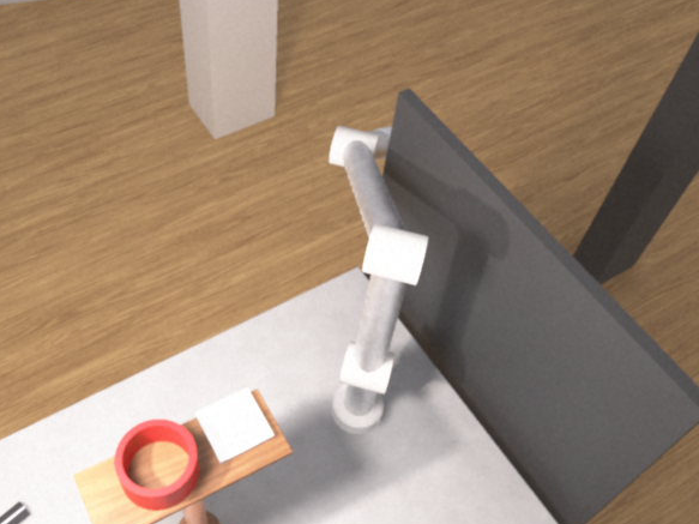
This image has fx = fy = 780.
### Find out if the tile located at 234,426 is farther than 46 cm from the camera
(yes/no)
Yes

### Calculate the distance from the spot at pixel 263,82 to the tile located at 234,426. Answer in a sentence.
A string stretched from the spot at pixel 263,82 to the tile located at 234,426 would measure 174 cm.

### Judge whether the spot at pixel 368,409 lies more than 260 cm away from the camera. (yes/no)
No

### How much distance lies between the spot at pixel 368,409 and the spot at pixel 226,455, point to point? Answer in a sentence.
Between the spot at pixel 368,409 and the spot at pixel 226,455, the distance is 36 cm.

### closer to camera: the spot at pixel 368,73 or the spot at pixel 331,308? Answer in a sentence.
Between the spot at pixel 368,73 and the spot at pixel 331,308, the one closer to the camera is the spot at pixel 331,308.

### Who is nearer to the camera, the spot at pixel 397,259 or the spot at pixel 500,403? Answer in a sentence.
Measured from the camera, the closer of the spot at pixel 397,259 and the spot at pixel 500,403 is the spot at pixel 397,259.

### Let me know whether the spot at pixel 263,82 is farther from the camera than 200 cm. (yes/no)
Yes

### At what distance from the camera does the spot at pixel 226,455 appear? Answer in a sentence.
The spot at pixel 226,455 has a depth from the camera of 93 cm.

